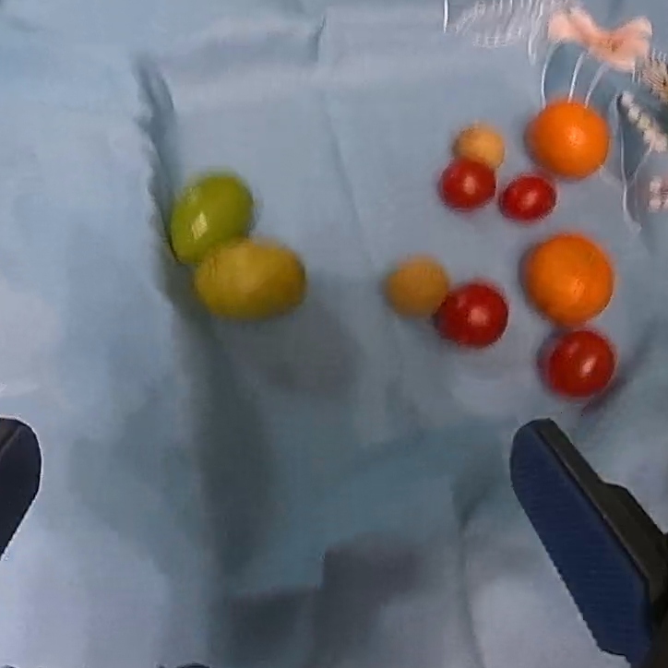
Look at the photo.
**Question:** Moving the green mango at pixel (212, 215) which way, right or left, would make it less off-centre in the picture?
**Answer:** right

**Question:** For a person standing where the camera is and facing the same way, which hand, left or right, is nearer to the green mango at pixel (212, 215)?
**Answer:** left

